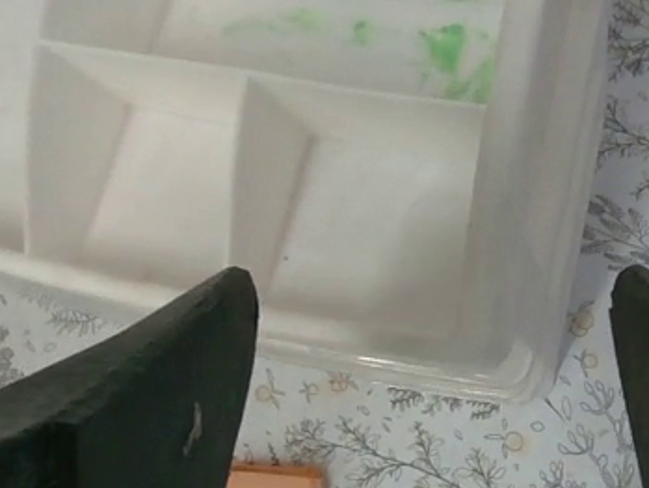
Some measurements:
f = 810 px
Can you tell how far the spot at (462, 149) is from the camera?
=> ~20.6 centimeters
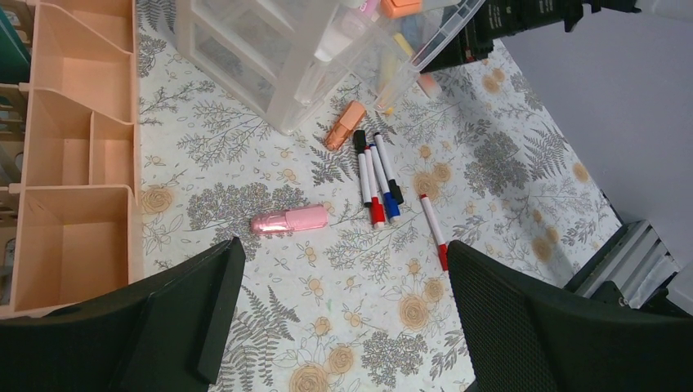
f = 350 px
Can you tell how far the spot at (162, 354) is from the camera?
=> ~8.5 centimeters
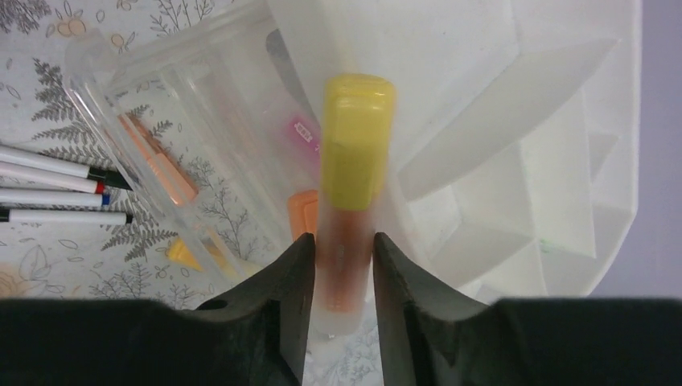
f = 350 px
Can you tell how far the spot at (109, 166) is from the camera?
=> ~26.7 centimeters
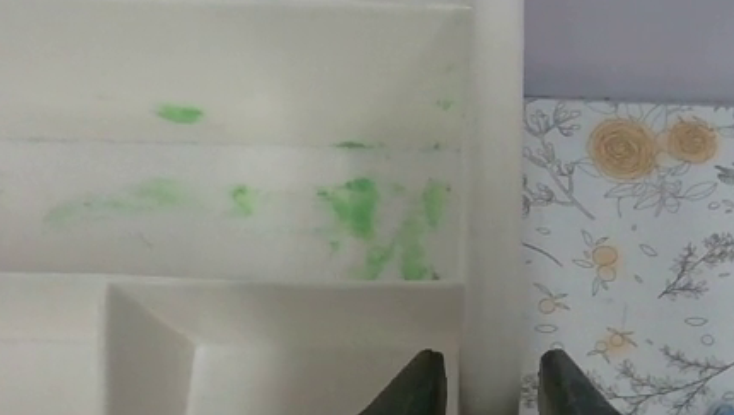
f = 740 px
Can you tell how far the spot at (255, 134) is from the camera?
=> ~20.0 centimeters
